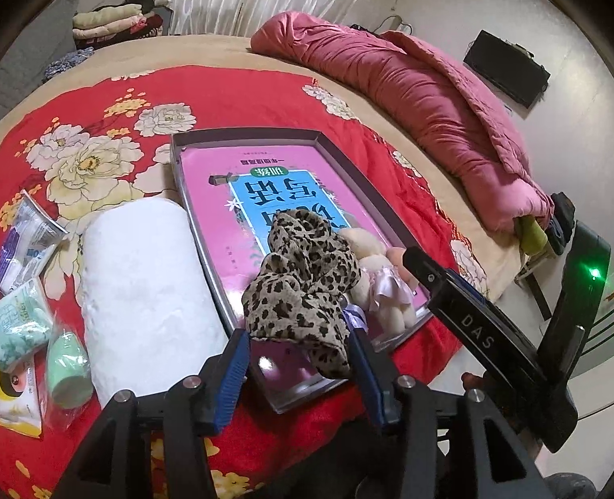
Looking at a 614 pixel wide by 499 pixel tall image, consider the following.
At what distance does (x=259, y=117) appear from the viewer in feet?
1.313

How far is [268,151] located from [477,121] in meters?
0.580

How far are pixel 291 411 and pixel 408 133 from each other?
792 mm

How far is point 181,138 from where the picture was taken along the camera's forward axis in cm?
25.0

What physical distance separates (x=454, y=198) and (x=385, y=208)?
31.7cm

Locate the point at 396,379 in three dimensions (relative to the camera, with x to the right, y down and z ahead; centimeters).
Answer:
(3.1, 4.4, 7.1)

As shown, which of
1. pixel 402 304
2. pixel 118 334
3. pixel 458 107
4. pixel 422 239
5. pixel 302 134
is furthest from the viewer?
pixel 458 107

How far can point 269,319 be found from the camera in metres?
0.118

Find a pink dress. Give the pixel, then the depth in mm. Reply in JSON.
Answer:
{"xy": [380, 287], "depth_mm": 186}

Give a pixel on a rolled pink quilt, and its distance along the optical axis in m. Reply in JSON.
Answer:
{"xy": [424, 95], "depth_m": 0.560}

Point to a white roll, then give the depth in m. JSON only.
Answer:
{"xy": [144, 295], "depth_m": 0.100}

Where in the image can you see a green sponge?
(68, 367)

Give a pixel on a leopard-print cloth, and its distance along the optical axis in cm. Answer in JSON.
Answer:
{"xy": [304, 287], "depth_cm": 13.4}

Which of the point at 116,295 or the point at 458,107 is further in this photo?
the point at 458,107

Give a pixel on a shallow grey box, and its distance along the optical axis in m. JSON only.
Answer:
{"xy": [176, 151], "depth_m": 0.236}

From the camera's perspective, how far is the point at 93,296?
0.091 metres

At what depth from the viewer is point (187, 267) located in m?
0.127

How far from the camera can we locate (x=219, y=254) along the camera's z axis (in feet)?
0.675

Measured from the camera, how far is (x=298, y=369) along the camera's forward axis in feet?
0.533

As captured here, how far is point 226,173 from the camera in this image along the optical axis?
268 mm

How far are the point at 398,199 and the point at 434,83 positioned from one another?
0.517 metres

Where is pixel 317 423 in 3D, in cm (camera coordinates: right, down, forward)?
(0.9, 13.0, 15.1)

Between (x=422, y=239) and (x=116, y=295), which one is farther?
(x=422, y=239)
